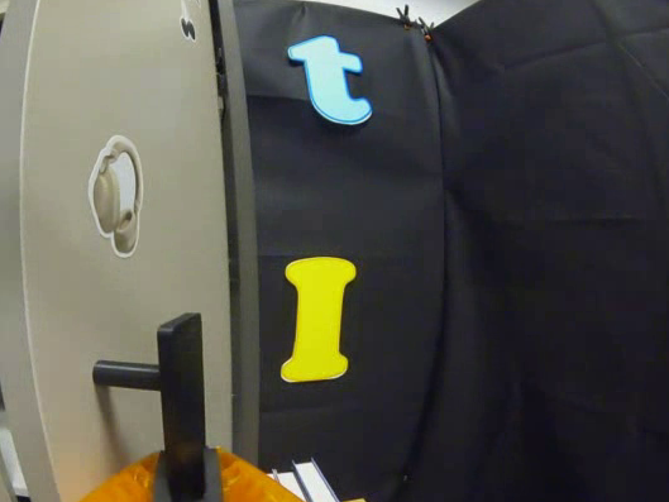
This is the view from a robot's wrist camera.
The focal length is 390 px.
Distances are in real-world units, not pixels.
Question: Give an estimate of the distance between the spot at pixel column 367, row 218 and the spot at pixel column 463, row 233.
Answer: The distance is about 23.3 centimeters.

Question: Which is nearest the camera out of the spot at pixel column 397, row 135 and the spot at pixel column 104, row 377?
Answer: The closer one is the spot at pixel column 104, row 377.

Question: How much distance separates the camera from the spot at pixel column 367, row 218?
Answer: 77.1 centimeters from the camera.

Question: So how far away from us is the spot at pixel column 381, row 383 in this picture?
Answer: The spot at pixel column 381, row 383 sits about 80.6 centimeters away.

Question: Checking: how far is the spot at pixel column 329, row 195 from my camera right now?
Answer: Close to 74.3 centimeters.

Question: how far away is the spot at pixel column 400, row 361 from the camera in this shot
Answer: I'd estimate 81.6 centimeters.

